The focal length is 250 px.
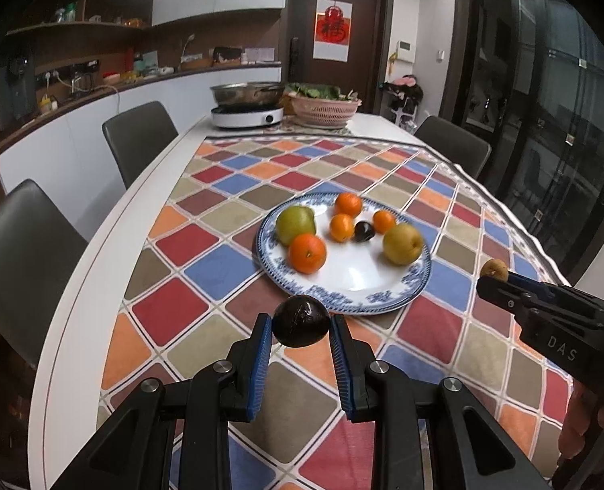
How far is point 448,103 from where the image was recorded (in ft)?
4.751

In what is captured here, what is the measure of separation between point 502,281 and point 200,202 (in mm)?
402

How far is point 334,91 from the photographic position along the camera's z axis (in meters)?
0.789

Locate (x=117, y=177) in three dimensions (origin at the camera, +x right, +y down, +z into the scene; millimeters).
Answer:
(-921, -353, 953)

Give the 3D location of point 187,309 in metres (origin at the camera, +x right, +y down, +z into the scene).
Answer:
(-0.115, 0.064, 0.223)

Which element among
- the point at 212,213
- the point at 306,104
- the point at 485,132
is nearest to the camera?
the point at 212,213

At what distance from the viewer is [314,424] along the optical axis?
5.94 inches

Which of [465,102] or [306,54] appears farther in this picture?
[306,54]

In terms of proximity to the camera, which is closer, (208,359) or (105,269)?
(208,359)

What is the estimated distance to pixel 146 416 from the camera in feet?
0.155

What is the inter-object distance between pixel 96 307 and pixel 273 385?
22.3 centimetres

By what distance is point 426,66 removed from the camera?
5.051 ft

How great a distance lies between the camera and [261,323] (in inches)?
4.12

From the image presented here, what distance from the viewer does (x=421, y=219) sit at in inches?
14.62

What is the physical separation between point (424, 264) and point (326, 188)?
0.716 feet

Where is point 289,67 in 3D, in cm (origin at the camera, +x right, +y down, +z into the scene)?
(-10.8, -162.7, 183.0)

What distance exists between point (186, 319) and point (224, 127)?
727 mm

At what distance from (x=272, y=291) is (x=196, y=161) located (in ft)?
1.341

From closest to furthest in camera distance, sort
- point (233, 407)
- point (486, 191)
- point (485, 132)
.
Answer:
point (233, 407), point (486, 191), point (485, 132)

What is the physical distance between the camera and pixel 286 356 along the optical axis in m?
0.195

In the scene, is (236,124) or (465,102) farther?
(465,102)

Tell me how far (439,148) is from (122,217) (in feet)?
3.142

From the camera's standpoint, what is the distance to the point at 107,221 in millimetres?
327
